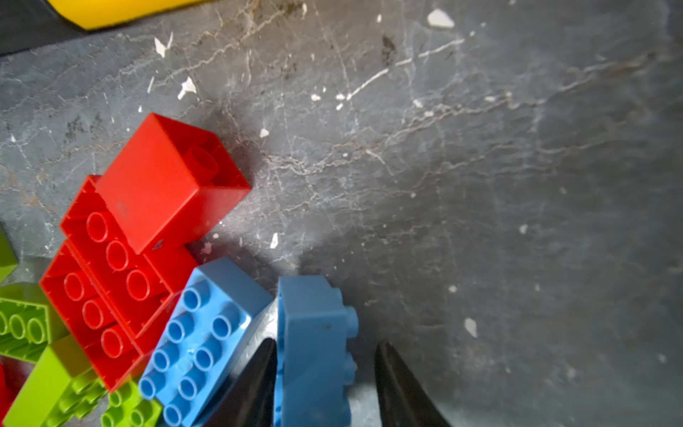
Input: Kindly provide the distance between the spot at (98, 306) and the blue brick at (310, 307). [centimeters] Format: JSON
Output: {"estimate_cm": 10.7}
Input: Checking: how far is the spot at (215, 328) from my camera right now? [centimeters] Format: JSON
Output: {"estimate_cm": 9.3}
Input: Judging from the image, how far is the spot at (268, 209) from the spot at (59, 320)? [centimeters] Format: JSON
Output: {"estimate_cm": 12.7}
